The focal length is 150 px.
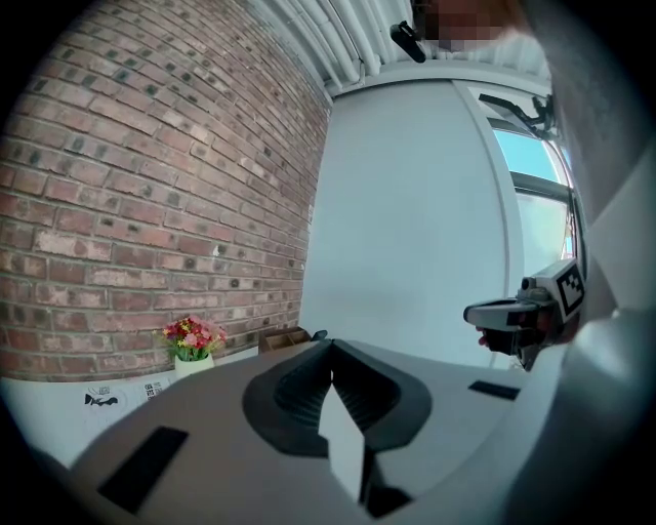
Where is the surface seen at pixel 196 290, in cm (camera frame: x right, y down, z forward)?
(-42.3, 8.5, 40.8)

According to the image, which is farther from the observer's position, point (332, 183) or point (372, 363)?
point (332, 183)

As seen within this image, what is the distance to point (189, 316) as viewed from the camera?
385mm

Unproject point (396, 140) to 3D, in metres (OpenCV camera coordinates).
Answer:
(0.423, -0.760, 0.756)

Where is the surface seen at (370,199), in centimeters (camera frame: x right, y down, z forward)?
(23.8, -35.8, 79.9)

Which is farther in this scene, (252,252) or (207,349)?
(252,252)

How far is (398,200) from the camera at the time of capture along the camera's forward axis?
2.387 ft

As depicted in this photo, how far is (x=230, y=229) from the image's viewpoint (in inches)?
19.77

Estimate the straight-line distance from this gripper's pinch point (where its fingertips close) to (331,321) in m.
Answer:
0.758

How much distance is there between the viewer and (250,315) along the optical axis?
609 millimetres

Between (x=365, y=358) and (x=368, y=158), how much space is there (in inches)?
41.68

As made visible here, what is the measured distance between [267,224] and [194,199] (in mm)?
317

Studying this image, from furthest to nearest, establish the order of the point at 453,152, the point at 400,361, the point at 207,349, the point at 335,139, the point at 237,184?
1. the point at 335,139
2. the point at 453,152
3. the point at 237,184
4. the point at 207,349
5. the point at 400,361

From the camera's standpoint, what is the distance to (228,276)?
0.512 m

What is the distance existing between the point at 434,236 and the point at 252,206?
2.662ft

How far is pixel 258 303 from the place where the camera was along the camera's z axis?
2.128 feet

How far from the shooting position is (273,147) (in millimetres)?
608

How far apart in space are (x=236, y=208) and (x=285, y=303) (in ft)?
1.723

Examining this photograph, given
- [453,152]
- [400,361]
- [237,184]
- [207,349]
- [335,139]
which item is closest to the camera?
[400,361]

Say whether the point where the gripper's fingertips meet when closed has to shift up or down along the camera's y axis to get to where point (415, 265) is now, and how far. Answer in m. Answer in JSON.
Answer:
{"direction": "up", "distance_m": 0.050}

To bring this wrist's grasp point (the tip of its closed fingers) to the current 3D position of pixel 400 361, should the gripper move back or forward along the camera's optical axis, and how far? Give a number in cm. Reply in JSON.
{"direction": "back", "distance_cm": 4.1}

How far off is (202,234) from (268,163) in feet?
1.406

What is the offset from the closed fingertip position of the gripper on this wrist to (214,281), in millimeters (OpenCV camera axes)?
(-398, 6, 357)

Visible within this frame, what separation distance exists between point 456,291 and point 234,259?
36.67 inches

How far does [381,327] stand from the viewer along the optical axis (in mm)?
694

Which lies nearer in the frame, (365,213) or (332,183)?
(365,213)

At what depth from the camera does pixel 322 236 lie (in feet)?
2.994
